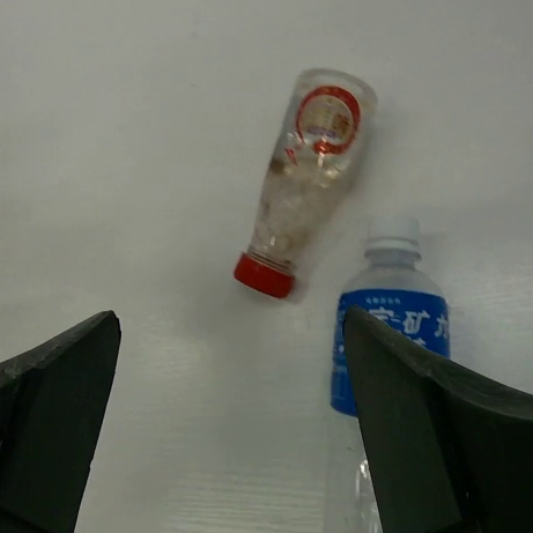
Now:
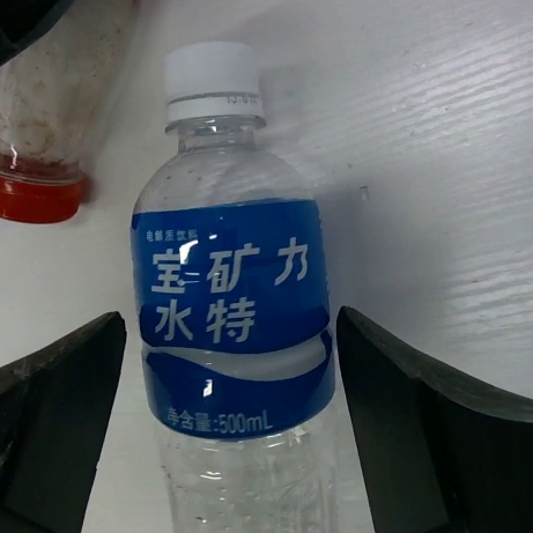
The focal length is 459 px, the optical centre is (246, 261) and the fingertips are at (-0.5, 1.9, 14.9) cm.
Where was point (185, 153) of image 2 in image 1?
[375, 266]
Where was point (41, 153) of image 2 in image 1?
[282, 252]
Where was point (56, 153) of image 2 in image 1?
[290, 255]
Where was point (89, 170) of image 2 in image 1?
[305, 275]
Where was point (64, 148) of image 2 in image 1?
[293, 253]
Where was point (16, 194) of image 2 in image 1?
[260, 272]
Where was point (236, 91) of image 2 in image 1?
[409, 239]
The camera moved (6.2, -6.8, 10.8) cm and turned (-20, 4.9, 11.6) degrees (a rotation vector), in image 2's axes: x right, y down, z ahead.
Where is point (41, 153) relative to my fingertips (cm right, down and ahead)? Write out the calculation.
Match in image 1: (282, 252)
Lens distortion: small
Corrected for the turn = (282, 252) rotated by (20, -4.9, -11.6) degrees = (224, 81)
Disparity in x = 224 − 41 = 183 px
Pixels from centre = 224 − 246 = -22 px
Depth = (focal length × move right − pixels from centre × move ahead) ÷ disparity = (459 × 6.2 − (-22) × 10.8) ÷ 183 = (2845.8 − (-237.6)) ÷ 183 = 3083.4 ÷ 183 = 16.8 cm
Right of the camera = (x − centre x) × depth ÷ focal length = (41 − 246) × 16.8 ÷ 459 = -7.5 cm
Down from the camera = (y − centre y) × depth ÷ focal length = (153 − 261) × 16.8 ÷ 459 = -4.0 cm
Offset = (right, down, depth) − fingertips = (-7.5, -4.0, 16.8) − (-0.5, 1.9, 14.9) = (-7.0, -5.9, 1.9) cm
Would the fingertips close on that exact spot? no
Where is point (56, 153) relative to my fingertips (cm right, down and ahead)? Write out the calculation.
Match in image 1: (290, 255)
Lens distortion: small
Corrected for the turn = (290, 255) rotated by (20, -4.9, -11.6) degrees = (233, 83)
Disparity in x = 233 − 56 = 177 px
Pixels from centre = 233 − 246 = -13 px
Depth = (focal length × move right − pixels from centre × move ahead) ÷ disparity = (459 × 6.2 − (-13) × 10.8) ÷ 177 = (2845.8 − (-140.4)) ÷ 177 = 2986.2 ÷ 177 = 16.9 cm
Right of the camera = (x − centre x) × depth ÷ focal length = (56 − 246) × 16.9 ÷ 459 = -7.0 cm
Down from the camera = (y − centre y) × depth ÷ focal length = (153 − 261) × 16.9 ÷ 459 = -4.0 cm
Offset = (right, down, depth) − fingertips = (-7.0, -4.0, 16.9) − (-0.5, 1.9, 14.9) = (-6.5, -5.9, 2.0) cm
Would the fingertips close on that exact spot? no
